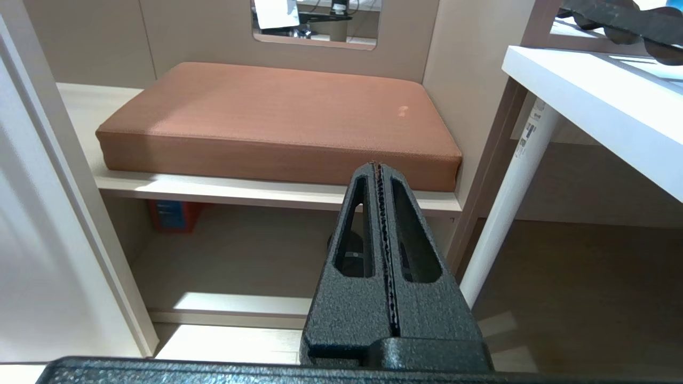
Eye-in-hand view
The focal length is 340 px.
Which is the more faraway one, the spot at (638, 149) or the cushioned bench at pixel (278, 114)?
Answer: the cushioned bench at pixel (278, 114)
What distance is the spot at (109, 342) from the camera at?
Answer: 725mm
From where the camera stands, is the spot at (510, 284) or the spot at (36, 278) closer?
Answer: the spot at (36, 278)
Looking at this photo, is the spot at (403, 64) or the spot at (676, 84) farther from where the picture was taken?
Answer: the spot at (403, 64)
Please report the distance between the lens and the spot at (42, 32).
Answer: 883mm
